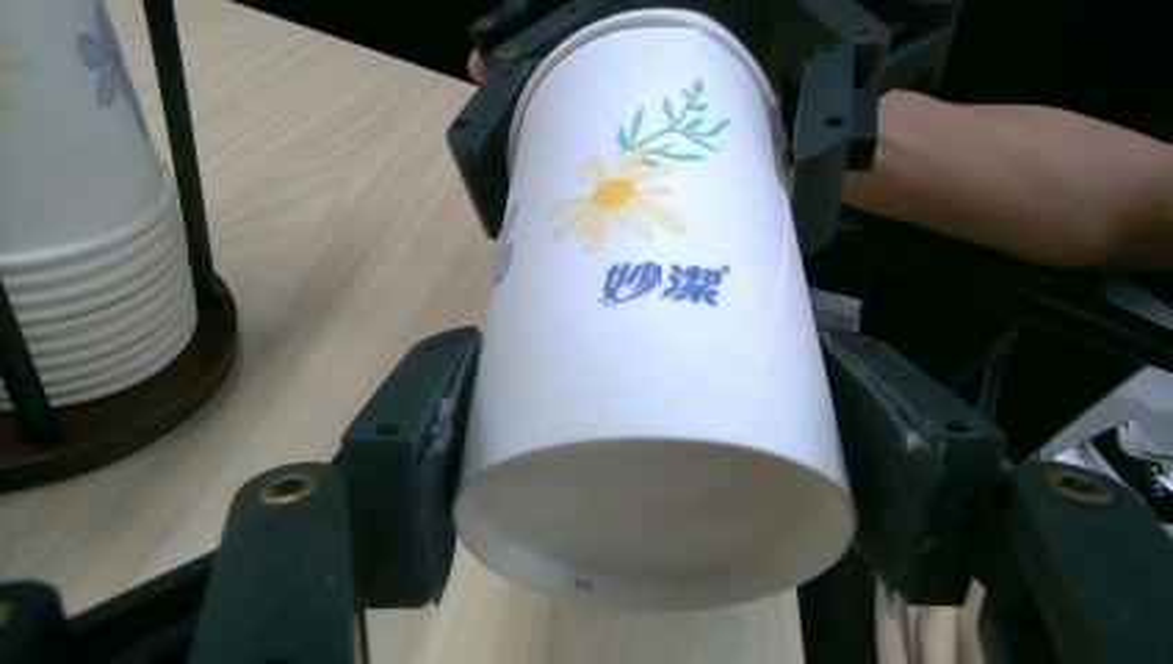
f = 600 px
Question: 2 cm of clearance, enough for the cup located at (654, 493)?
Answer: No.

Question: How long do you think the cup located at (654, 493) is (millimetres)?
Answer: 94 mm.

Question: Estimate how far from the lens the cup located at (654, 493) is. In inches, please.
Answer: 2.8 in.

